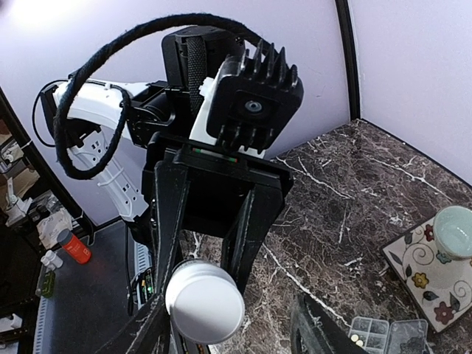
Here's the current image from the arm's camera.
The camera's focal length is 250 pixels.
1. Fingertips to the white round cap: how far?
It's 1.4 centimetres.
